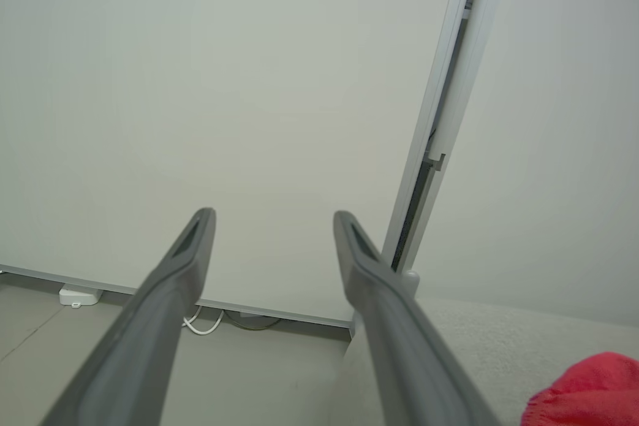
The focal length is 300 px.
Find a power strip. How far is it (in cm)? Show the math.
Location: (78, 294)
Endpoints: (58, 293), (98, 301)
Apparent size = √((98 - 58)² + (301 - 293)²) = 41 px
Physical size ≈ 10.0 cm
Distance = focal length × physical size / apparent size = 300 × 10.0 / 41 = 73.2 cm
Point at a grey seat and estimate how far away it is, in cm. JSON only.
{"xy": [499, 347], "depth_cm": 30.1}
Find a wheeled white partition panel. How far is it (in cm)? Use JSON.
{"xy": [181, 138], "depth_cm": 59.7}
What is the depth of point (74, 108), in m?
0.595
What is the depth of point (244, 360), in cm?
67.4
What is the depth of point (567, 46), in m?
0.475
